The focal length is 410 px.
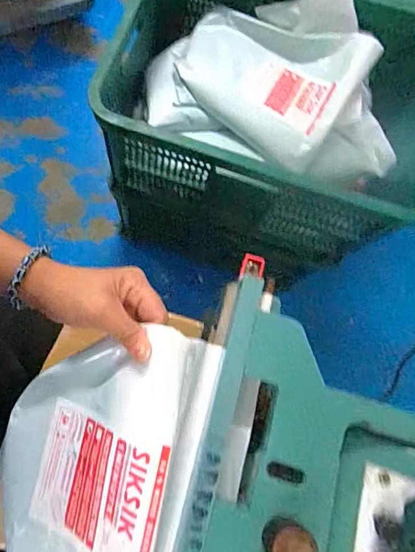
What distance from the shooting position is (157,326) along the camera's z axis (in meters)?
0.319

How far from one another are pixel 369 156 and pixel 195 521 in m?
0.663

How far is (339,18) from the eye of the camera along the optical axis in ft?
2.151

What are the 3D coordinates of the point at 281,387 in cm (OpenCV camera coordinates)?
(5.2, 8.3, 34.5)

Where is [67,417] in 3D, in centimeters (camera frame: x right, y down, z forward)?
(-12.7, 11.8, 35.3)

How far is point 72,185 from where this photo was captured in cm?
111.7

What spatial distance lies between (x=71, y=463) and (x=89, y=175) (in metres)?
0.932

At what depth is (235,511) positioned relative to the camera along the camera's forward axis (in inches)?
13.63

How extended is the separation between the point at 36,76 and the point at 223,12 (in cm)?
74.1

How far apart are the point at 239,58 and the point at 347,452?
0.610 m

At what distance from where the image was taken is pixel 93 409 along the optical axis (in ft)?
1.131

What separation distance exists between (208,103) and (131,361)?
1.668ft

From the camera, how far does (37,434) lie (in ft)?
1.177

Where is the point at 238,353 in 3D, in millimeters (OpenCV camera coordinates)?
(19, 59, 350)

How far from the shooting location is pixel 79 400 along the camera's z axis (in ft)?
1.154

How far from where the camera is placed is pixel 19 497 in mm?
359

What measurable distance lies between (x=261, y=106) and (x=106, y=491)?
603mm

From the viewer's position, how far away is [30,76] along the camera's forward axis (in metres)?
1.140
